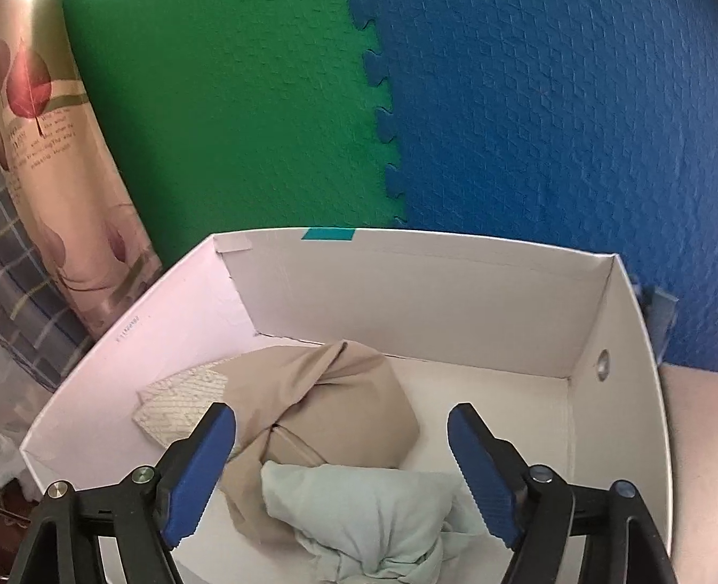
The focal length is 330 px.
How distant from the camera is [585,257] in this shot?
0.541ft

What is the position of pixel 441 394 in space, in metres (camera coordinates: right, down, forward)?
(0.061, 0.073, 0.227)

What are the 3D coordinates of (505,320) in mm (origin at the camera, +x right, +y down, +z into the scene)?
(100, 18, 209)

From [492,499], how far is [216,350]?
0.253 metres

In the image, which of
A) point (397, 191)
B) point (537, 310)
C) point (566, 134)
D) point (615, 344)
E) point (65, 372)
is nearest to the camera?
point (615, 344)

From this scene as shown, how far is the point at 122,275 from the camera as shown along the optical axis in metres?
0.507

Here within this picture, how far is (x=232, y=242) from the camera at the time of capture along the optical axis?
252 millimetres

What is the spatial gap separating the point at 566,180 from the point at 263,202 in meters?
0.420

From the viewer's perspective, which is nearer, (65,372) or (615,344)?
(615,344)

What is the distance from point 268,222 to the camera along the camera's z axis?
0.509 m

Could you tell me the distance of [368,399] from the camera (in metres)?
0.210

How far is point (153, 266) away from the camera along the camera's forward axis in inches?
24.14

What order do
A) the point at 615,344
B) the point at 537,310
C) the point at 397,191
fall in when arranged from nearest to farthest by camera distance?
1. the point at 615,344
2. the point at 537,310
3. the point at 397,191

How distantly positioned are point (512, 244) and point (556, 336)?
2.94 inches

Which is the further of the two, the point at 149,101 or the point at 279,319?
the point at 149,101

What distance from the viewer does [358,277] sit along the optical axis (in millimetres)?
234

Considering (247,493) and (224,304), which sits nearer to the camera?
(247,493)

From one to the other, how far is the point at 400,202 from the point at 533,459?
33.0 cm

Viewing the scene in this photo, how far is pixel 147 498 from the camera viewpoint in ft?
0.181

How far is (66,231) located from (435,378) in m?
0.568

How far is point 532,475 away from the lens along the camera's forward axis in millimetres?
65

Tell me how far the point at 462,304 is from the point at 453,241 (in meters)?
0.045

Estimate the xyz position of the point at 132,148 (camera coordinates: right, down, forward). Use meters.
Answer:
(-0.443, -0.301, 0.498)
